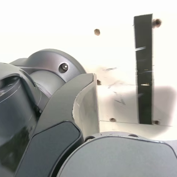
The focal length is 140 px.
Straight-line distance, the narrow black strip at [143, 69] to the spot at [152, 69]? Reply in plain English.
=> From the narrow black strip at [143, 69] to the spot at [152, 69] it is 11 millimetres.
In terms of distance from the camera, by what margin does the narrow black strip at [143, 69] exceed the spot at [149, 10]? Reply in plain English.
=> Seen from the camera, the narrow black strip at [143, 69] lies further off than the spot at [149, 10] by about 34 millimetres.
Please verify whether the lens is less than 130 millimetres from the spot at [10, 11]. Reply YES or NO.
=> NO
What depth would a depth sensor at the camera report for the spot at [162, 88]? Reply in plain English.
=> Looking through the camera, the spot at [162, 88] is about 181 millimetres away.
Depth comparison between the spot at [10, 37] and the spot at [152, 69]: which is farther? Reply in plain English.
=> Comparing the spot at [152, 69] and the spot at [10, 37], the more distant object is the spot at [10, 37].
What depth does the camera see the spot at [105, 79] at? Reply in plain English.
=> The spot at [105, 79] lies at roughly 201 millimetres from the camera.
